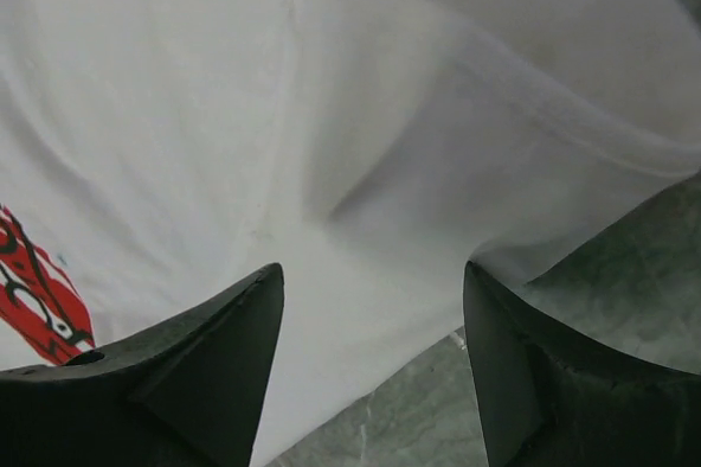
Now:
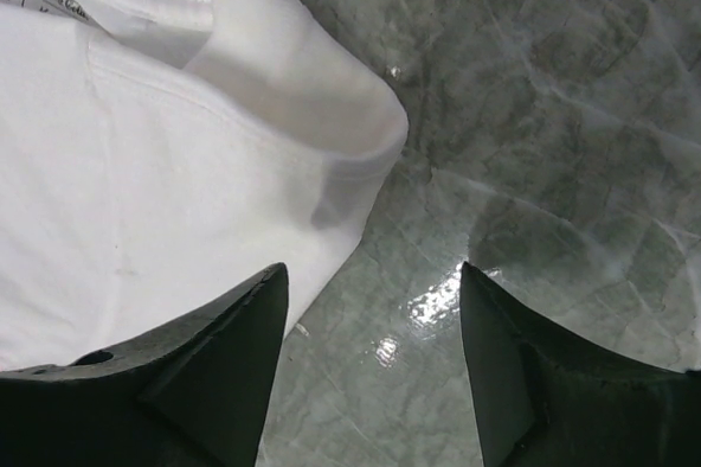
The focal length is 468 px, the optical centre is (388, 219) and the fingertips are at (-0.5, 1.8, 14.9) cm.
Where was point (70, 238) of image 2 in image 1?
[205, 187]
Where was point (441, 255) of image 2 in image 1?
[685, 295]
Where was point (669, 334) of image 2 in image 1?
out of view
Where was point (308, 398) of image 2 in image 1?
[438, 413]
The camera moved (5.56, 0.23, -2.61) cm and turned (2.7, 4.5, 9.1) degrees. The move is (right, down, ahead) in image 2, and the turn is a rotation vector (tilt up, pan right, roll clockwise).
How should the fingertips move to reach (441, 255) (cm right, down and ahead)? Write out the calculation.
In image 1: (685, 295)
Lens distortion: small
With the camera's turn undone = (685, 295) rotated by (-2.7, -4.5, -9.1) degrees = (647, 270)
Disparity in x = 647 - 441 = 206 px
Pixels from centre = 647 - 388 = 259 px
Depth = (focal length × move right - pixels from centre × move ahead) / disparity = (468 × 5.56 - 259 × (-2.61)) / 206 = (2602.08 - (-675.99)) / 206 = 3278.07 / 206 = 15.9 cm
Right of the camera = (x - centre x) × depth / focal length = (441 - 388) × 15.9 / 468 = 1.8 cm
Down from the camera = (y - centre y) × depth / focal length = (255 - 219) × 15.9 / 468 = 1.2 cm
Offset = (right, down, depth) - fingertips = (1.8, 1.2, 15.9) - (-0.5, 1.8, 14.9) = (2.3, -0.6, 1.0) cm
Between the fingers? maybe
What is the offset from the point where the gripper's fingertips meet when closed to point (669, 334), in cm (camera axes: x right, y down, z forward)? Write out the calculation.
In image 1: out of view, so can't triangulate
Depth by eye ≈ 14.5 cm
Right of the camera = (x - centre x) × depth / focal length = (669 - 388) × 14.5 / 468 = 8.7 cm
Down from the camera = (y - centre y) × depth / focal length = (334 - 219) × 14.5 / 468 = 3.6 cm
Offset = (right, down, depth) - fingertips = (8.7, 3.6, 14.5) - (-0.5, 1.8, 14.9) = (9.2, 1.8, -0.4) cm
Between the fingers? no
